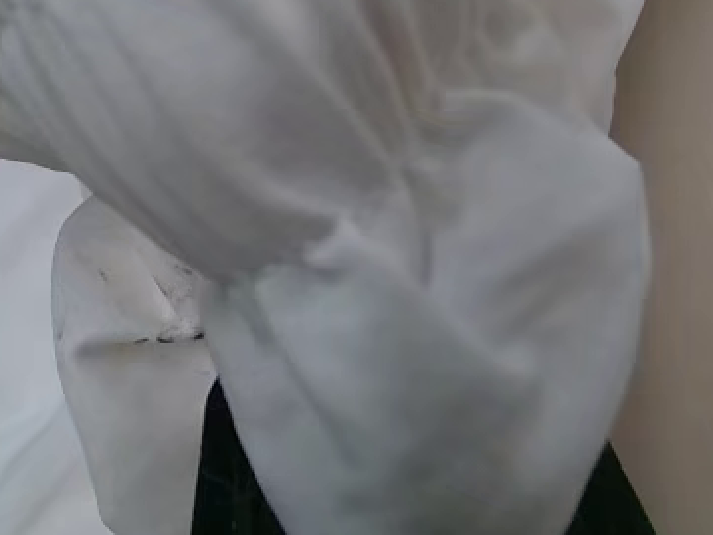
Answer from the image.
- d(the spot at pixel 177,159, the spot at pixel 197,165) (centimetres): 0.3
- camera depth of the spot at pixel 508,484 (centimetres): 9.6
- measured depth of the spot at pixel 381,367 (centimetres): 9.8
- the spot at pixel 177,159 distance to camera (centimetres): 9.7
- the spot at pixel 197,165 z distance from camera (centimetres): 9.7
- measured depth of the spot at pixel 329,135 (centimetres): 9.9
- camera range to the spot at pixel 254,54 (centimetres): 9.5
